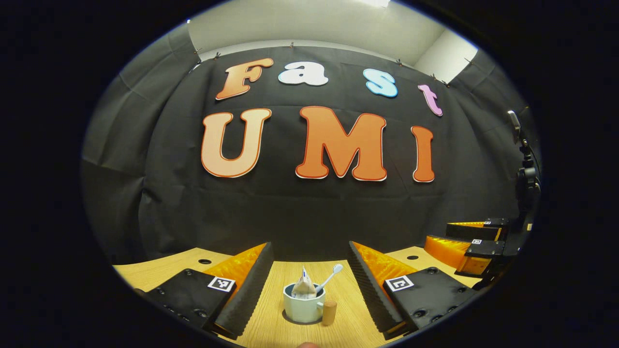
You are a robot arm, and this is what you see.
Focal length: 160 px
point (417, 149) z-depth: 59.5 centimetres.
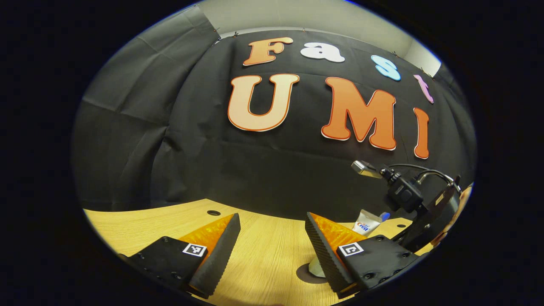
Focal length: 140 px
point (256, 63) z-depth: 55.6 centimetres.
